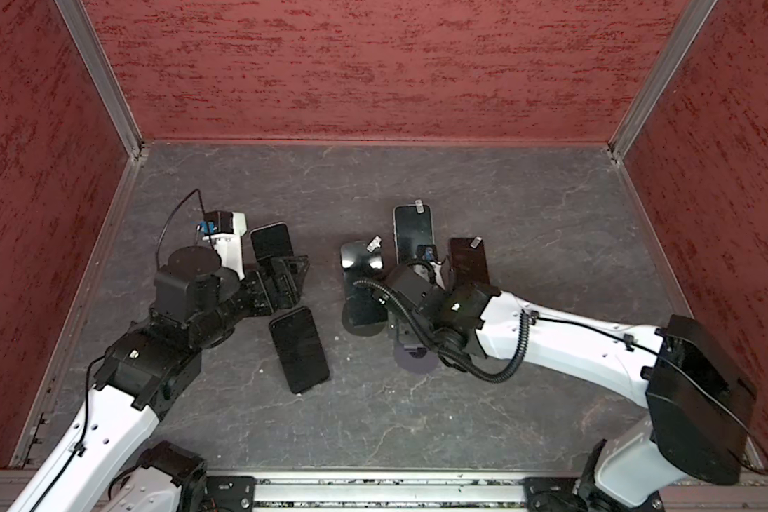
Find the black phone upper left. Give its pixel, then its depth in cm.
(266, 242), 91.2 cm
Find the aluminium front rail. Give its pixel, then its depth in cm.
(283, 502), 77.0 cm
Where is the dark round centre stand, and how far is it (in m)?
(366, 330), 0.924 m
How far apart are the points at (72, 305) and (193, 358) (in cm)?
61.7
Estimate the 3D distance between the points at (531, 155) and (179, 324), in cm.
93.9
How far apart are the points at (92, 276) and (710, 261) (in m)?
1.222
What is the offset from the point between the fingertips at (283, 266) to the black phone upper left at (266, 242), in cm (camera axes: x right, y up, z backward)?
-5.2, 2.0, -15.9
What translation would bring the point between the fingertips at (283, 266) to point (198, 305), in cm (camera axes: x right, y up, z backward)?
-6.5, -1.5, 19.4
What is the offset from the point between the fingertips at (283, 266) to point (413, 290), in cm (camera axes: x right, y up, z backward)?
18.3, -1.8, 9.1
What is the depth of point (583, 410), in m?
0.850
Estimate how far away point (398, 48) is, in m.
1.050
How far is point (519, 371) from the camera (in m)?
0.507
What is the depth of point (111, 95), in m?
1.131
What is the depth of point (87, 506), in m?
0.458
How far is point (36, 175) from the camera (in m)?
0.894
